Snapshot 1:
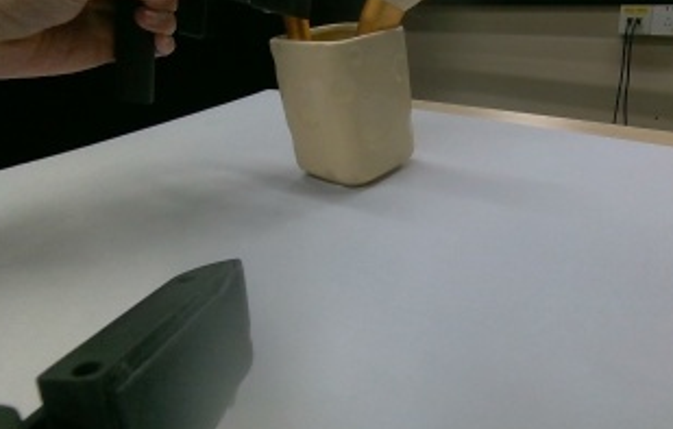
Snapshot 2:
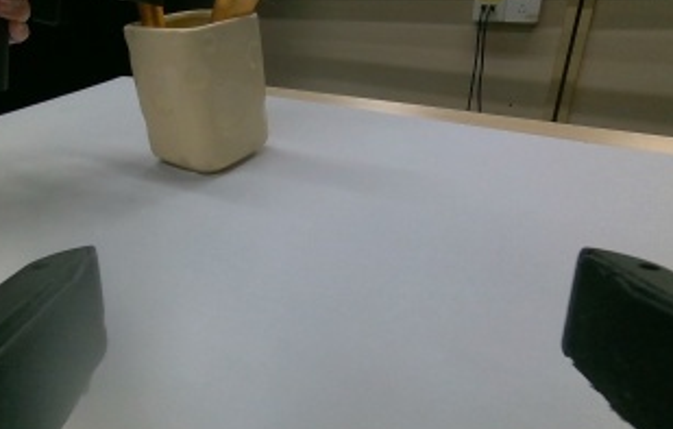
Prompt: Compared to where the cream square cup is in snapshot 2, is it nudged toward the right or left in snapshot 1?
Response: Right.

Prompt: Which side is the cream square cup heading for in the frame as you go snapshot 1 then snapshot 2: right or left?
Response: Left.

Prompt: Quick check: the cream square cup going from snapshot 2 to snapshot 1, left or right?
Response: Right.

